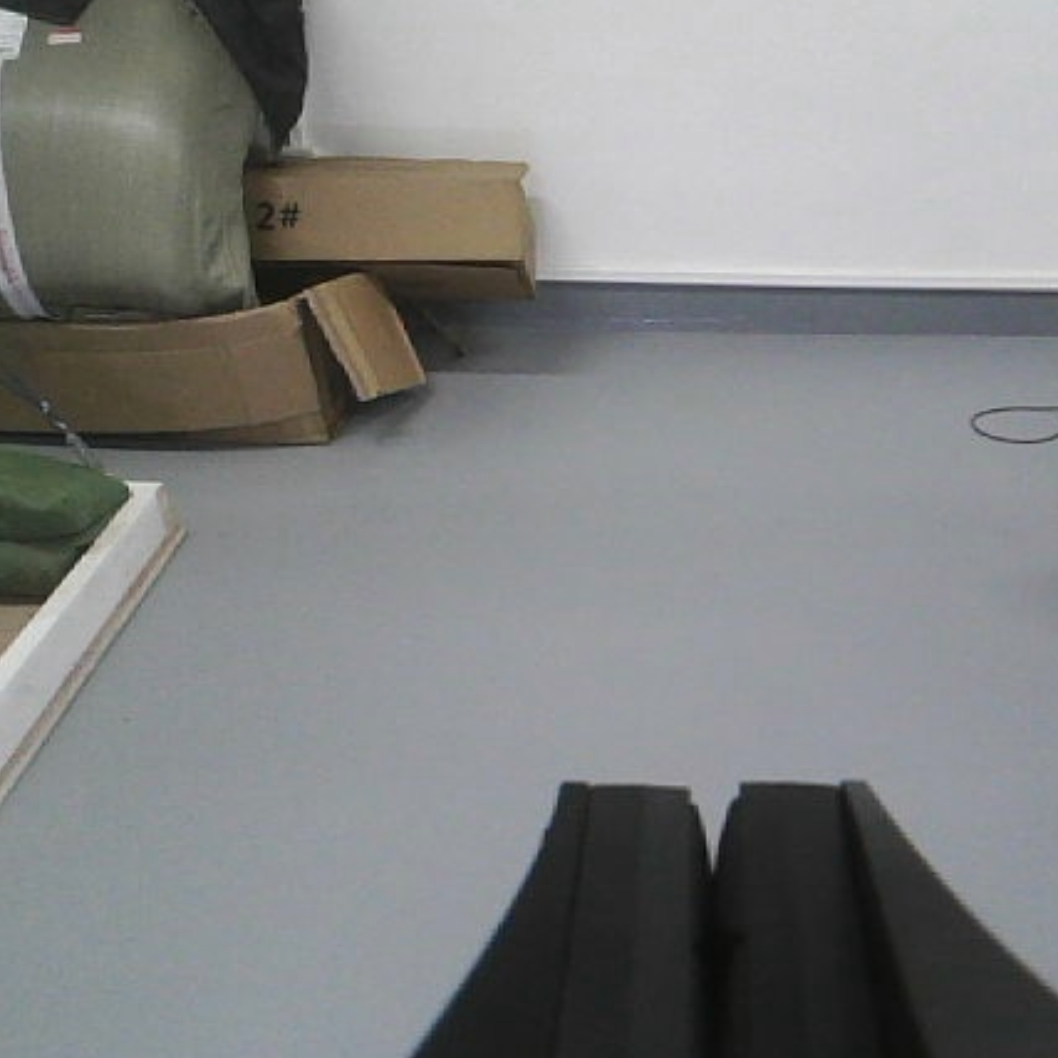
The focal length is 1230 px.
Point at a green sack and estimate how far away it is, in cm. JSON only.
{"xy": [11, 519], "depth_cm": 164.1}
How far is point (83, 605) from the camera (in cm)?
160.9
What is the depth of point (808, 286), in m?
2.599
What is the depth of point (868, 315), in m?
2.636
